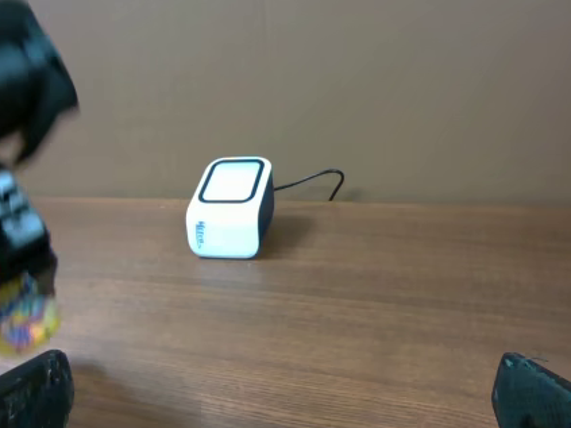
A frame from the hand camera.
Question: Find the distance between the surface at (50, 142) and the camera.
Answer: The surface at (50, 142) sits about 29.7 inches away.

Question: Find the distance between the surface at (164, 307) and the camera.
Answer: The surface at (164, 307) sits about 17.7 inches away.

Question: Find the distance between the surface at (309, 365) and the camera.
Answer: The surface at (309, 365) sits about 14.0 inches away.

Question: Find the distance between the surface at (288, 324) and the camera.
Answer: The surface at (288, 324) sits about 16.0 inches away.

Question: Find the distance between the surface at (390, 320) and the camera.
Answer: The surface at (390, 320) sits about 15.6 inches away.

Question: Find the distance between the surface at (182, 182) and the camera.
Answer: The surface at (182, 182) sits about 28.5 inches away.

